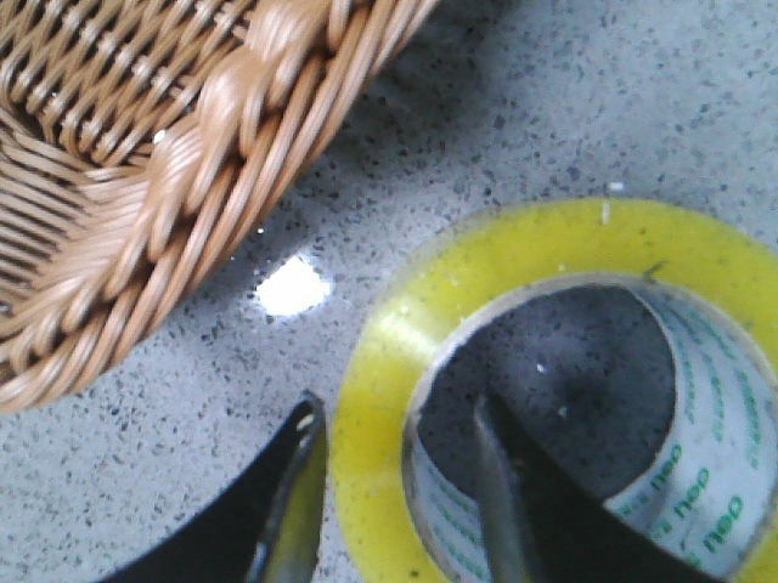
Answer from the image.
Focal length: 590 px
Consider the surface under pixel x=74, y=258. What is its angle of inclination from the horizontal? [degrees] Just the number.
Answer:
54
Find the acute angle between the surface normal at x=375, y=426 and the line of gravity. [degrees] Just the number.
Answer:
2
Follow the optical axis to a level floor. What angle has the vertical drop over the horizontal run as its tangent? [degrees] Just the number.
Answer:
82
